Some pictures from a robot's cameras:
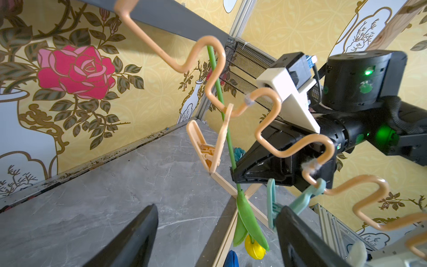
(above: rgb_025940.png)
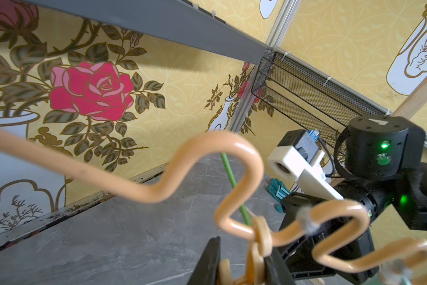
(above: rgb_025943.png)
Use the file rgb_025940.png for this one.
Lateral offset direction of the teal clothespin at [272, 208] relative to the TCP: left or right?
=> Right
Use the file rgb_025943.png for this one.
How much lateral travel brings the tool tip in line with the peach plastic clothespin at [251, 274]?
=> Right by 0.005 m
